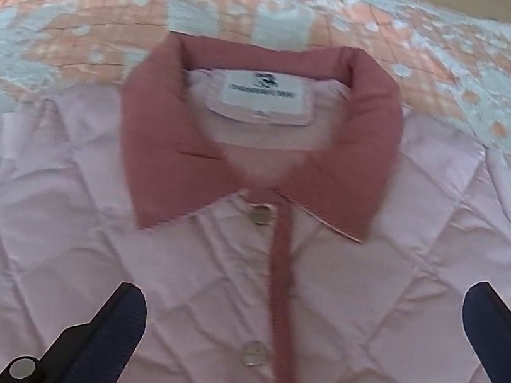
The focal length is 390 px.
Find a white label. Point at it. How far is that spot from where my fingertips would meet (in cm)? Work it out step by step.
Where the fingertips would meet: pixel (301, 283), depth ≈ 13.1 cm
White label: pixel (261, 92), depth ≈ 32.5 cm
Forward = object depth - fingertip depth = 32.5 - 13.1 = 19.4 cm
Right of the fingertips ≈ -3.4 cm
Down from the fingertips ≈ -11.1 cm
Distance = √(forward² + right² + down²) = √(19.4² + (-3.4)² + (-11.1)²) = 22.6 cm
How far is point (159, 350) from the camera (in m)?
0.20
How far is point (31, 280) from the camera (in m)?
0.20
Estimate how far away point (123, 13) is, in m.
0.41
